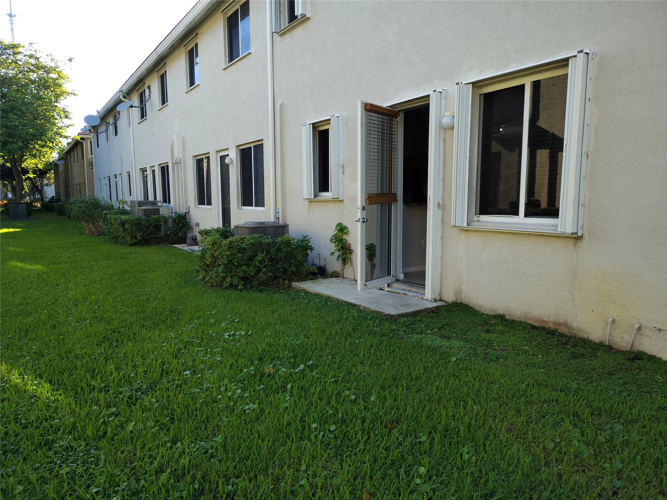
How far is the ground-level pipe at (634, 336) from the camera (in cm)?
399.3
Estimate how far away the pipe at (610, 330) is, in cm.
413.4
